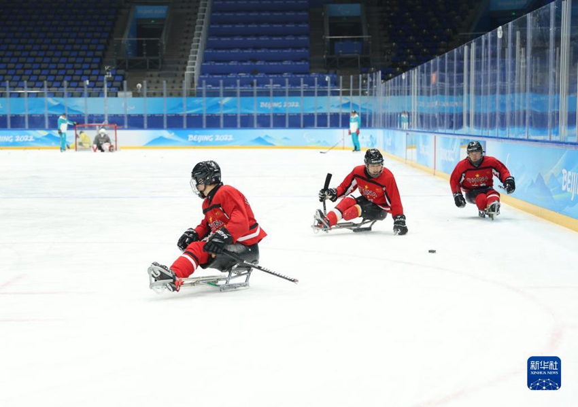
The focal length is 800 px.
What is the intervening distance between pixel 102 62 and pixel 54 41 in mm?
3238

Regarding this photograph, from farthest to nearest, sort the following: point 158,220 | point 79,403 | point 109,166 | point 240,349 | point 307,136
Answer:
point 307,136
point 109,166
point 158,220
point 240,349
point 79,403

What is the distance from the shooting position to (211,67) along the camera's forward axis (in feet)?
122

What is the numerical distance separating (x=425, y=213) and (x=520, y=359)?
21.0 feet

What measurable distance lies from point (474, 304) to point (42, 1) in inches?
1628

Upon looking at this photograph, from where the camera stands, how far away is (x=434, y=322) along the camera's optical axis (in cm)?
441

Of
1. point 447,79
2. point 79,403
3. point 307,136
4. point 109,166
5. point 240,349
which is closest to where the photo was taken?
point 79,403

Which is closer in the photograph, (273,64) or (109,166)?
(109,166)

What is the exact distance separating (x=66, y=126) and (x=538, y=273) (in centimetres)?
2572

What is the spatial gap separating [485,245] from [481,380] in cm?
408

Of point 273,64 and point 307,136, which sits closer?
point 307,136

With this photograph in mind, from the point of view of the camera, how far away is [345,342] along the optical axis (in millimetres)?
3986

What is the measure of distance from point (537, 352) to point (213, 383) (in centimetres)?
153

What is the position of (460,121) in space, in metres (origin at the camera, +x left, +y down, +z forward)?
(-3.09, -1.48, 14.47)

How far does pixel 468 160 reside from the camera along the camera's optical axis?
373 inches

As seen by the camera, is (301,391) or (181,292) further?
(181,292)

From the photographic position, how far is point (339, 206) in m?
8.16

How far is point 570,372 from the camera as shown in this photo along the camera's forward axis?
3.44 meters

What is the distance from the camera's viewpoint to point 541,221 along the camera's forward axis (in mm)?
9078

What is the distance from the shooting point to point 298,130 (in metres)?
31.1

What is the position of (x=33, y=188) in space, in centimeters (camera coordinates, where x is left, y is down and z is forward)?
(440, -26, 1388)

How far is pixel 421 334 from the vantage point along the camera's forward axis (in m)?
4.13

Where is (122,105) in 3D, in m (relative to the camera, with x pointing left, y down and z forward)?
(6.34, -3.72, 30.56)
